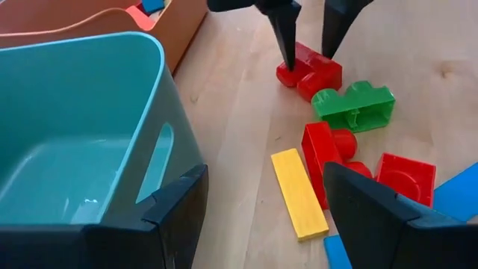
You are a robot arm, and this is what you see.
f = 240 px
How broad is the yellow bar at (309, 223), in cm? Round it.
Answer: It measures about 2 centimeters.
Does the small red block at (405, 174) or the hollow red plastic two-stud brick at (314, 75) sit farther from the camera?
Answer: The hollow red plastic two-stud brick is farther.
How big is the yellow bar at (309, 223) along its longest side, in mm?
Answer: Looks like 71 millimeters.
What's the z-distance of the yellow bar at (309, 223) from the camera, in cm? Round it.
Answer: 18 centimeters or so.
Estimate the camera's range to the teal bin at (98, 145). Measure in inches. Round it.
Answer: 11 inches or so.
